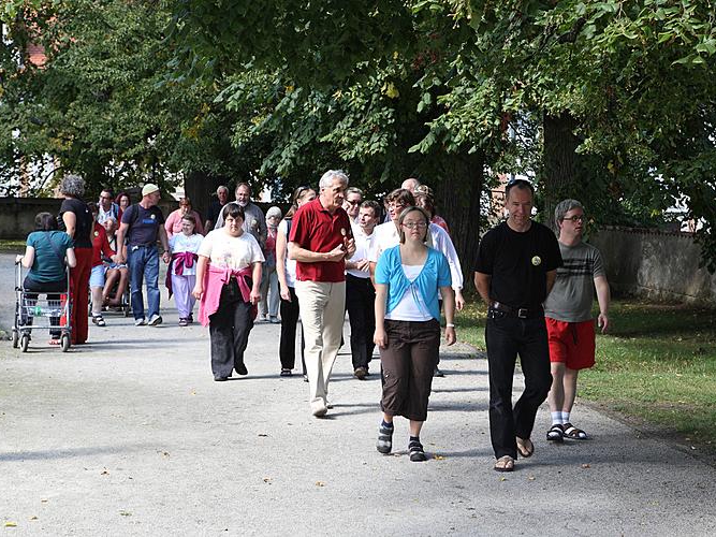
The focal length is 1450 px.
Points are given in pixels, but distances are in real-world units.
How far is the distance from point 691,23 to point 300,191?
5.39 metres

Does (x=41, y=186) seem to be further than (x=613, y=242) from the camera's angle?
Yes

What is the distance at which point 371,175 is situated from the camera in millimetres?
25139

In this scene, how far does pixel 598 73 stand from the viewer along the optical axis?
37.6 ft

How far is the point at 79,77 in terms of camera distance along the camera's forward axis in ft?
109

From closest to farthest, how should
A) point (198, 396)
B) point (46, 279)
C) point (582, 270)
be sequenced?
point (582, 270) → point (198, 396) → point (46, 279)

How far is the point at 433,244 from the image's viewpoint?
11806 millimetres

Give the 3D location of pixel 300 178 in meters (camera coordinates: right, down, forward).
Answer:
(-1.28, -1.99, 32.08)

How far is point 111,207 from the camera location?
780 inches

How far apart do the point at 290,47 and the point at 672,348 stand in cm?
752

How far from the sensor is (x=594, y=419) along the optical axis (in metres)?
10.7

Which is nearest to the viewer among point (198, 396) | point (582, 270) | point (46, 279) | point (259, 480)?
point (259, 480)

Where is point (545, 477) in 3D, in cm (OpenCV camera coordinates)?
(108, 120, 833)

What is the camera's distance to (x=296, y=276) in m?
11.2

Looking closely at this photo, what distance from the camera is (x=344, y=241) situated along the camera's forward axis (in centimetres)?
1110

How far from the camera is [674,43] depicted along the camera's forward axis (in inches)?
349

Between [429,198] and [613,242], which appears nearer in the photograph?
[429,198]

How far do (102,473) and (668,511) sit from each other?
317 cm

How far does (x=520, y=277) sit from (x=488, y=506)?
1.71 meters

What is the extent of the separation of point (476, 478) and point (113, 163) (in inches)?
1267

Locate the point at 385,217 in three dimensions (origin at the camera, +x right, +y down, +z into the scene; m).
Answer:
(0.32, -0.58, 16.48)

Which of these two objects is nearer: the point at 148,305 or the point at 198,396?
the point at 198,396

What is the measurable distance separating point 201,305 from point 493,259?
497 centimetres
